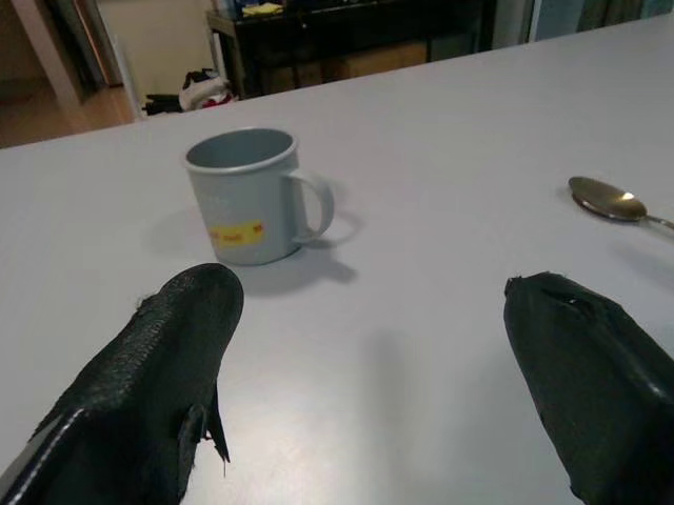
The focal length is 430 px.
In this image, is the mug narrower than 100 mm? yes
